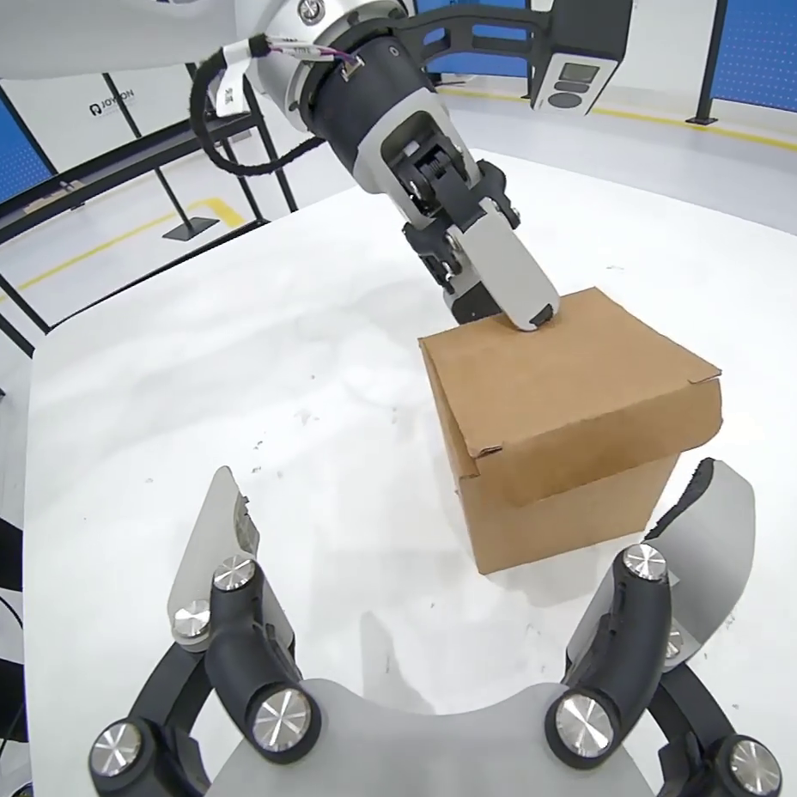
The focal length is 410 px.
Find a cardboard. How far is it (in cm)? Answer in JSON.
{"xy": [567, 423], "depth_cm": 12.0}
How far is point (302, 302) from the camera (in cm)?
37.4
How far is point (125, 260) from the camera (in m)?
2.373
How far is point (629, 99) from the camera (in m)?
2.463
